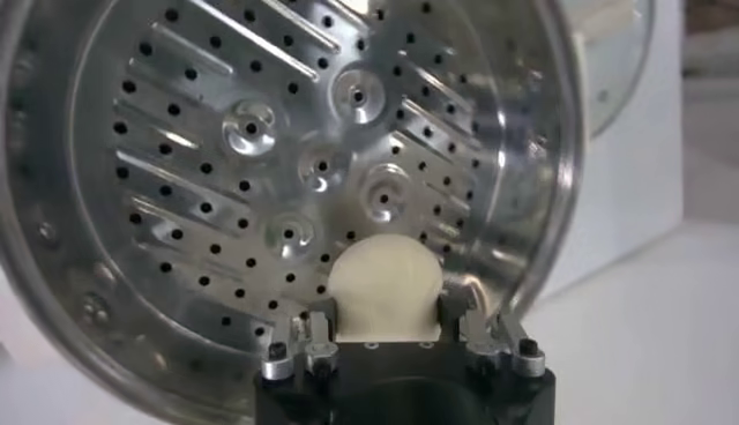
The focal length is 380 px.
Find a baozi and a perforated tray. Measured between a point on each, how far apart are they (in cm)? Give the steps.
Baozi: at (383, 283), depth ≈ 21.6 cm
Perforated tray: at (266, 139), depth ≈ 24.3 cm
Difference in the image plane ≈ 11.5 cm
Depth difference = 24.3 - 21.6 = 2.7 cm
Distance = √(difference in the image plane² + depth difference²) = √(11.5² + 2.7²) = 11.8 cm
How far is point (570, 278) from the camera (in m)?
0.570
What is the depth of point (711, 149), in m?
0.830
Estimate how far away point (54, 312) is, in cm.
17.2
